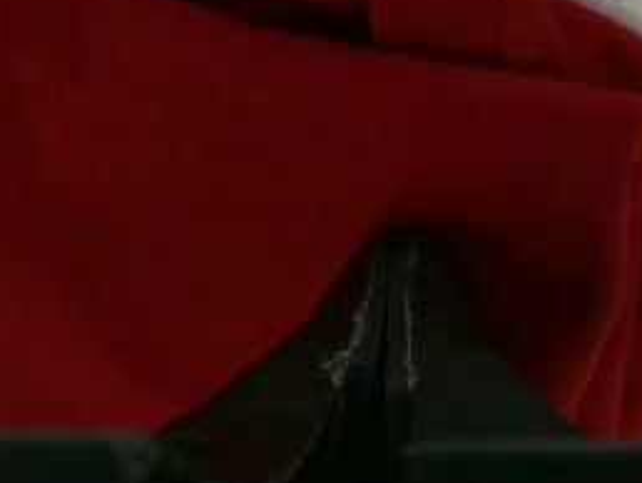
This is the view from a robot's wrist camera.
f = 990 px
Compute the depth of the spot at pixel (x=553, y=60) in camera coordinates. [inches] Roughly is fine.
Around 5 in.
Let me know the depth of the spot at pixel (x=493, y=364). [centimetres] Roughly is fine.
9 cm or so.
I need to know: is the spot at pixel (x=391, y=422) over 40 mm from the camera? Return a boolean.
true
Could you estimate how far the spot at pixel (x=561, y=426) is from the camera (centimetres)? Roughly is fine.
Somewhere near 8 cm.
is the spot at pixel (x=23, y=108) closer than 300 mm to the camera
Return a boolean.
true
